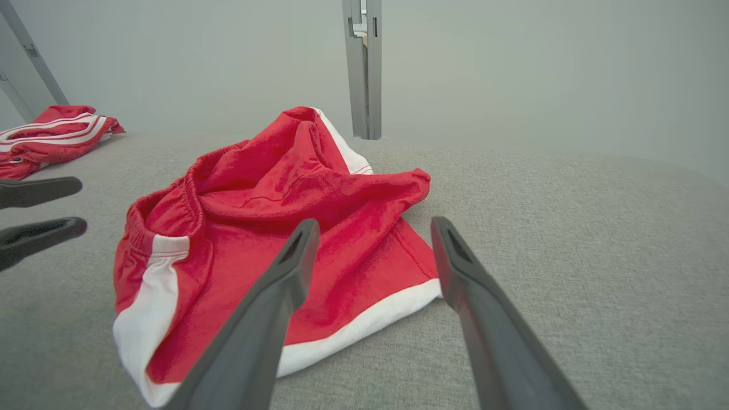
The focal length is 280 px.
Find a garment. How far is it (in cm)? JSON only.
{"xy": [296, 194], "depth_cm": 22.7}
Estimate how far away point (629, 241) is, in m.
0.229
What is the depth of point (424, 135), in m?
0.695
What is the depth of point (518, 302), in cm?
18.9
